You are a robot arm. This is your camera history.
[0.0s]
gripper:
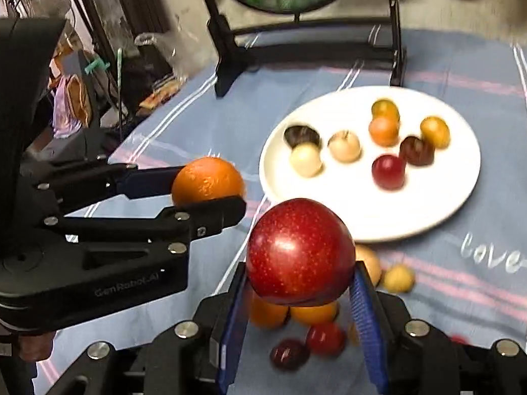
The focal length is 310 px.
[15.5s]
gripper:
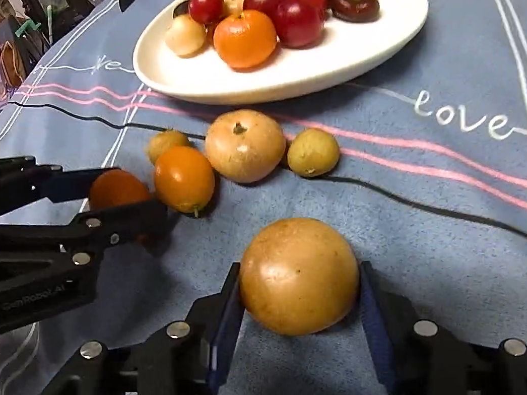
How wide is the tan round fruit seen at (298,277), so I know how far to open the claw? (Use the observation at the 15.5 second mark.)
~43 mm
